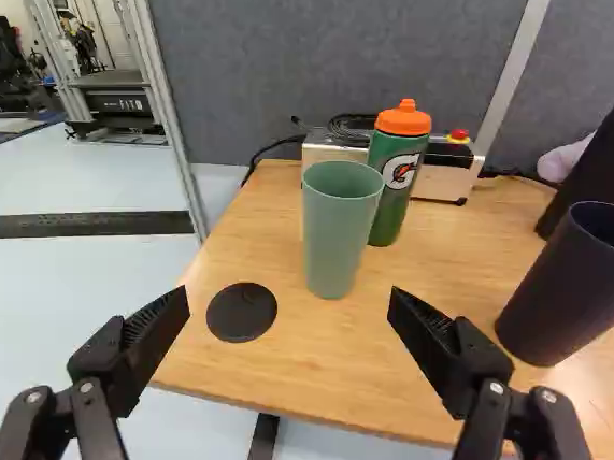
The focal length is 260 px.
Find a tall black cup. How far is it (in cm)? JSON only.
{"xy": [567, 301], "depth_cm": 21.9}
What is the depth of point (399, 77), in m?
0.597
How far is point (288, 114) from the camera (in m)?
0.698
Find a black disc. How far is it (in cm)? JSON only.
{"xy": [242, 312], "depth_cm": 33.7}
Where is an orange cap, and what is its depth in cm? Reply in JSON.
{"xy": [402, 120], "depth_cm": 31.9}
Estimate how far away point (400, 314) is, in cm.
16.7
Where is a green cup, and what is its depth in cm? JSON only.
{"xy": [345, 206], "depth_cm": 24.7}
